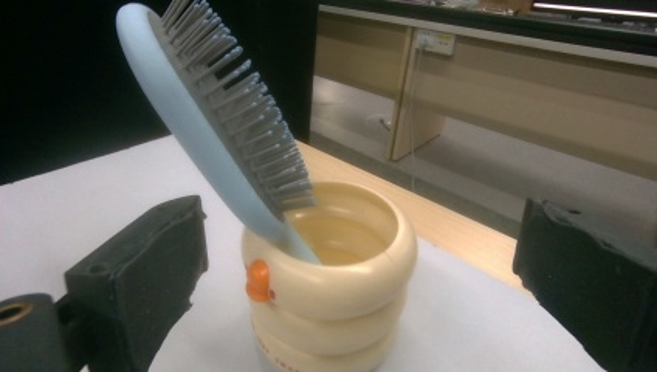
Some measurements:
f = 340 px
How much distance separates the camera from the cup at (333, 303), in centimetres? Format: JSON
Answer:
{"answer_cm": 16.4}
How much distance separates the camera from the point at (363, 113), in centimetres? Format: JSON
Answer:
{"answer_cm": 248.0}
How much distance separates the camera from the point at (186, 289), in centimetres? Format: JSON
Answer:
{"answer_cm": 8.0}
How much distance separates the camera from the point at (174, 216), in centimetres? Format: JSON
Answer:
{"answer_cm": 7.6}
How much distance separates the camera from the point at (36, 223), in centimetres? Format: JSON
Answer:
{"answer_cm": 32.1}
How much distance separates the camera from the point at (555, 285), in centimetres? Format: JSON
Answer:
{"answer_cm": 7.7}
